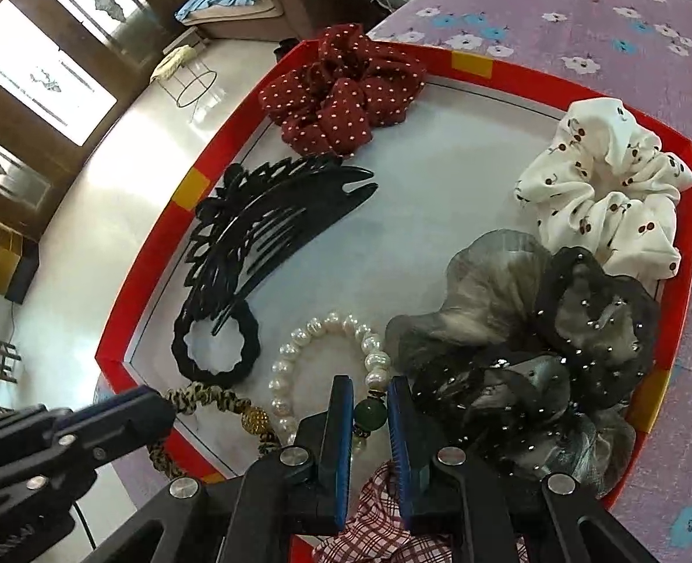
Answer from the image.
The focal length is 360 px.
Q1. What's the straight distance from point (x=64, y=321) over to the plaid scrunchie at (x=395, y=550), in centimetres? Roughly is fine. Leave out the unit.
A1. 239

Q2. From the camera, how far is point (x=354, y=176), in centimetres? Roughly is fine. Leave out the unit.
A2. 16

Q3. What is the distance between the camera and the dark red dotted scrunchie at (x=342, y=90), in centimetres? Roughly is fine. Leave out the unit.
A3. 18

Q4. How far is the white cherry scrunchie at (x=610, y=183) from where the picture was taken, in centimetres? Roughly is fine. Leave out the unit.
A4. 12

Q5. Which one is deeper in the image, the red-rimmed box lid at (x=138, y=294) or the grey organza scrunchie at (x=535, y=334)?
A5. red-rimmed box lid

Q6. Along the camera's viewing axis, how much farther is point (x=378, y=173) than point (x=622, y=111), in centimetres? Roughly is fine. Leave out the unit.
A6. 8

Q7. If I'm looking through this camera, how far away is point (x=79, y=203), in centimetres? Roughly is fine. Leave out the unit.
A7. 217

